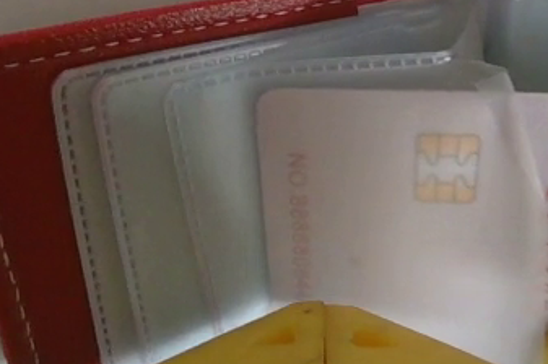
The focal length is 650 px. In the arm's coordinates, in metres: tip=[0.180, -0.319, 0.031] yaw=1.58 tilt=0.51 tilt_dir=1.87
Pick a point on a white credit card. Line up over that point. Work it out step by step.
White credit card: pixel (397, 197)
Where the gripper would land: (299, 310)
Gap right in the picture ≈ 0.010 m
Gap up in the picture ≈ 0.021 m
Picture right, in the arm's axes = (cos(yaw), sin(yaw)) = (cos(1.58), sin(1.58)) = (-0.009, 1.000)
Picture up, in the arm's axes = (-sin(yaw), cos(yaw)) = (-1.000, -0.009)
Move = gap right × picture right + gap up × picture up = 0.010 × (-0.009, 1.000) + 0.021 × (-1.000, -0.009) = (-0.021, 0.010) m
Target = tip + move = (0.180, -0.319) + (-0.021, 0.010) = (0.159, -0.309) m
Length of the move = √((-0.021)² + 0.010²) = 0.023 m
Lined up before moving (within 0.02 m)? 0.023 ≥ 0.02, so no
